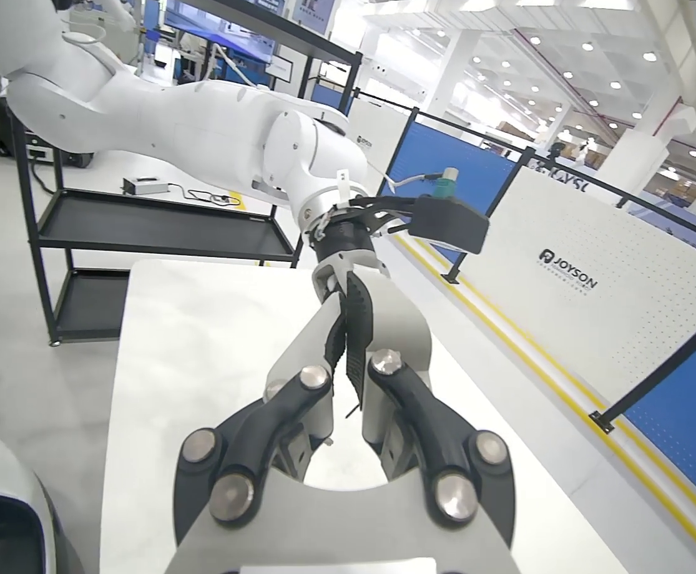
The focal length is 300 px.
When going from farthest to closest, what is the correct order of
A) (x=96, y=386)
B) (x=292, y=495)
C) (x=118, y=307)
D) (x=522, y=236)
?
(x=522, y=236) > (x=118, y=307) > (x=96, y=386) > (x=292, y=495)

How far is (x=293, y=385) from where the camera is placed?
82 mm

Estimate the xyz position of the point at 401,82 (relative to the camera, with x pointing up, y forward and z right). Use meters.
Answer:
(3.609, 5.119, 0.922)

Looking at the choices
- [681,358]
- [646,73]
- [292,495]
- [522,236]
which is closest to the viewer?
[292,495]

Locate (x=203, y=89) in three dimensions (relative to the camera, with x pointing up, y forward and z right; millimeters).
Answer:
(196, 294, -146)

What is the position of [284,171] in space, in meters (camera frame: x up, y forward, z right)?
(0.113, 0.300, -0.064)

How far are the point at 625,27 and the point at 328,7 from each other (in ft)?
12.465

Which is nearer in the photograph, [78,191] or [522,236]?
[78,191]

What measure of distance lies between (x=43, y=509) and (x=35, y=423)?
37.5cm

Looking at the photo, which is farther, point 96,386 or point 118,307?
point 118,307

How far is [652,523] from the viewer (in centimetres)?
122.8

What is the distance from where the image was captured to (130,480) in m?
0.290

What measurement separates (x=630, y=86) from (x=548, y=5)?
7.157 ft

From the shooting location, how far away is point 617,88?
4.450 m

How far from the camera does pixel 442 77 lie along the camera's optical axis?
4.685 metres

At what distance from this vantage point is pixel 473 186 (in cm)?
197.4

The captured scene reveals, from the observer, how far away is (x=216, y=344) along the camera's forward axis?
0.452 meters

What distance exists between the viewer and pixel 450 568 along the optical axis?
49 mm

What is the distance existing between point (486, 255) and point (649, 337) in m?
0.894

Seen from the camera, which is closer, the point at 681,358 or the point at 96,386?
the point at 96,386

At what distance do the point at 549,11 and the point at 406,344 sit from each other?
5771mm

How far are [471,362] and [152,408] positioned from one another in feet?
5.117

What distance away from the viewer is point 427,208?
0.211 m
